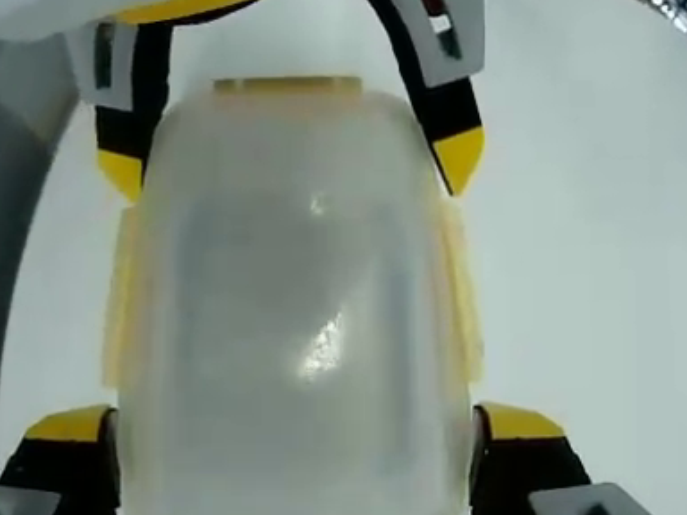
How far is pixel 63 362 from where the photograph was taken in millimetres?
160

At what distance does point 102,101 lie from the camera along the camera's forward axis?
0.325 feet

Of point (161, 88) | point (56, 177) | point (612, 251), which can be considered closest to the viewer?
point (161, 88)

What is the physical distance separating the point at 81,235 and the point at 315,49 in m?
0.21

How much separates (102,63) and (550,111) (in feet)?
1.00

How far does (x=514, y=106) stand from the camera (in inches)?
10.03

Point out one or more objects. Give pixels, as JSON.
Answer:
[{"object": "container", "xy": [292, 326]}]

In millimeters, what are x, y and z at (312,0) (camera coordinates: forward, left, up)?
(280, 21, 227)

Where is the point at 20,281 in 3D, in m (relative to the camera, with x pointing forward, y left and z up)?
(0.170, 0.196, -0.019)

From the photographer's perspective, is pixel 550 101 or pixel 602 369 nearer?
pixel 602 369

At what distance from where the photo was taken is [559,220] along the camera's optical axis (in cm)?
22.2

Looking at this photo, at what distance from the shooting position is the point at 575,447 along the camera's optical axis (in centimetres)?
17.2

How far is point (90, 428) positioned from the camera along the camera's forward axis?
7.6 cm

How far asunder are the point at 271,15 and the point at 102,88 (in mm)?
229

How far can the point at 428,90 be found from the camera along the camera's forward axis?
0.11 meters

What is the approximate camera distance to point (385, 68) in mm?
253

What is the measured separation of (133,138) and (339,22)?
22.9 cm

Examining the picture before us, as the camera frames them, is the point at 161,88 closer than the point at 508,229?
Yes
